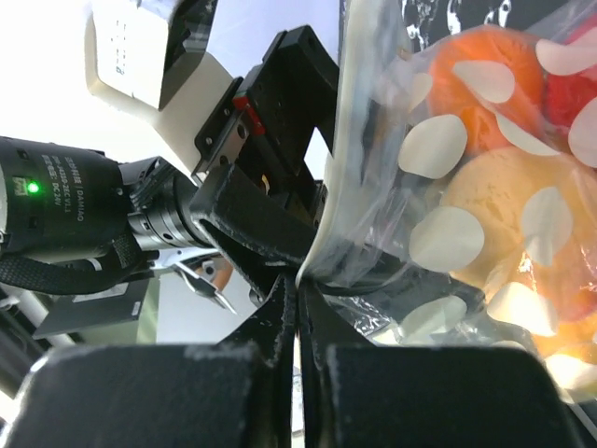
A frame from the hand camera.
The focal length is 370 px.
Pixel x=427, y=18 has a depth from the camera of 35.9cm.
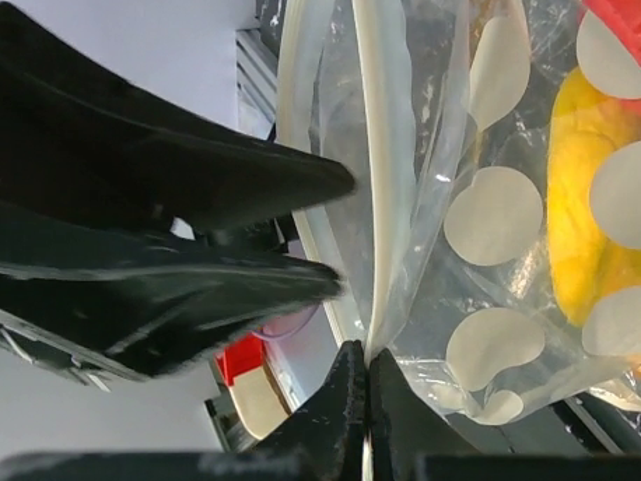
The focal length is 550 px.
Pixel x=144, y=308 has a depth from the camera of 17.9cm.
